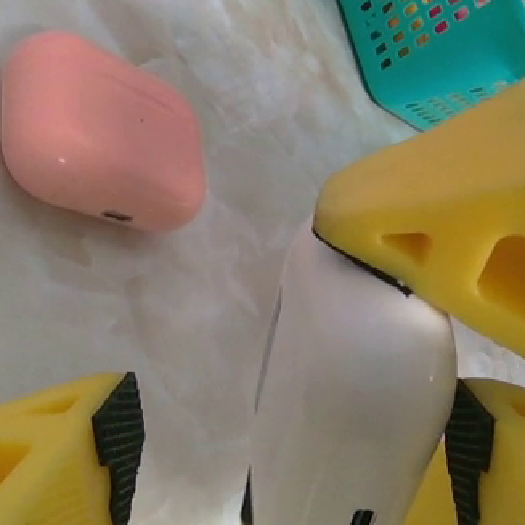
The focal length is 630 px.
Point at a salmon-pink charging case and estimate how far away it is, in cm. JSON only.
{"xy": [100, 129], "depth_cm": 14.8}
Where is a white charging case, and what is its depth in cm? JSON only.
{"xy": [350, 381], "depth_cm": 7.6}
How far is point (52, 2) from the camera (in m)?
0.183
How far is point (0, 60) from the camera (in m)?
0.158
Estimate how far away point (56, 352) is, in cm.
13.9
